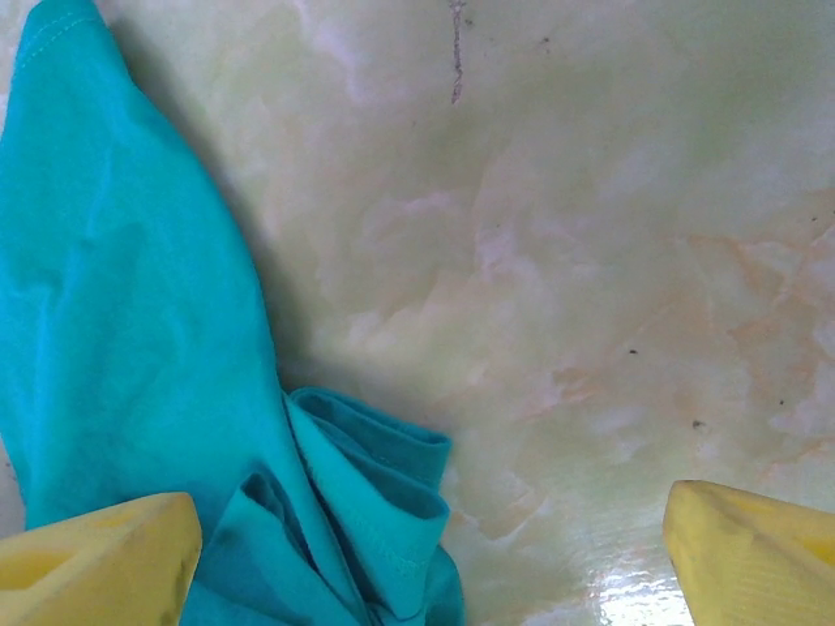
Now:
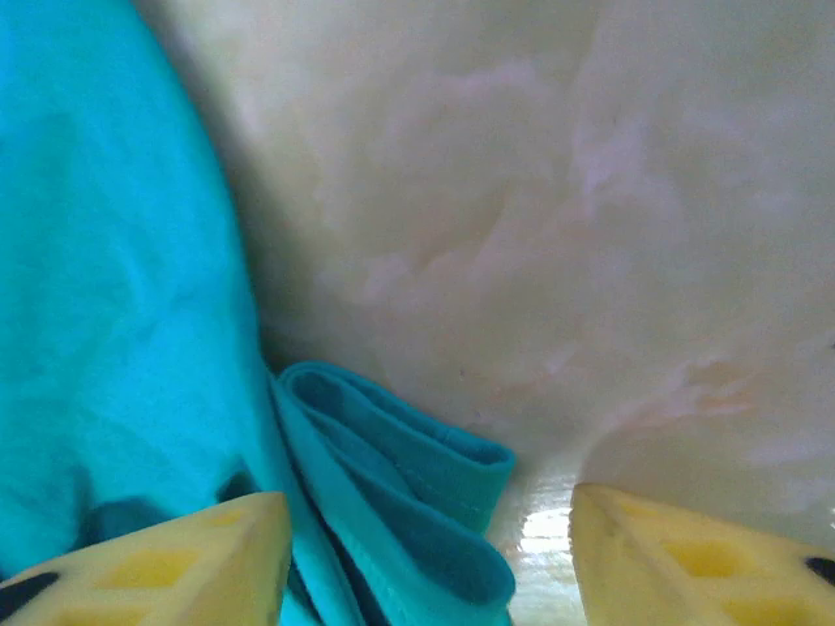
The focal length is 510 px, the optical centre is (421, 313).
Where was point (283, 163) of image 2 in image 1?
[294, 254]
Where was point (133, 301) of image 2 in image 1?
[180, 353]
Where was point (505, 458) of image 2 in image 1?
[445, 440]
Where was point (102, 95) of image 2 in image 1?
[171, 212]
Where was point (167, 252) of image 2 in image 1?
[210, 316]
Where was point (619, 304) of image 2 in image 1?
[509, 335]
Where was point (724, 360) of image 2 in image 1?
[573, 366]
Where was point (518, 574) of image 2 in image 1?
[461, 535]
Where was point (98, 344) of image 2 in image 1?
[149, 388]
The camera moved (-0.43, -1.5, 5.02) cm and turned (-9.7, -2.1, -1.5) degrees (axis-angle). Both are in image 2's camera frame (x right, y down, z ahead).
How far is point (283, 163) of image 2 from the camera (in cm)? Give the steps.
Same point in image 1: (294, 254)
Lens distortion: small
Without the rotation = (294, 254) rotated by (9.7, 2.1, 1.5) degrees = (312, 162)
Shift in x = 312 - 283 = 29 px
Pixels from centre = 312 - 421 = -109 px
Depth = (focal length * move right - pixels from centre * move ahead) / shift = (510 * (-0.43) - (-109) * 5.02) / 29 = (-219.3 - (-547.18)) / 29 = 327.88 / 29 = 11.3 cm
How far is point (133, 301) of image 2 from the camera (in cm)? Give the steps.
Same point in image 1: (180, 353)
Lens distortion: small
Without the rotation = (180, 353) rotated by (9.7, 2.1, 1.5) degrees = (202, 260)
Shift in x = 202 - 133 = 69 px
Pixels from centre = 202 - 421 = -219 px
Depth = (focal length * move right - pixels from centre * move ahead) / shift = (510 * (-0.43) - (-219) * 5.02) / 69 = (-219.3 - (-1099.38)) / 69 = 880.08 / 69 = 12.8 cm
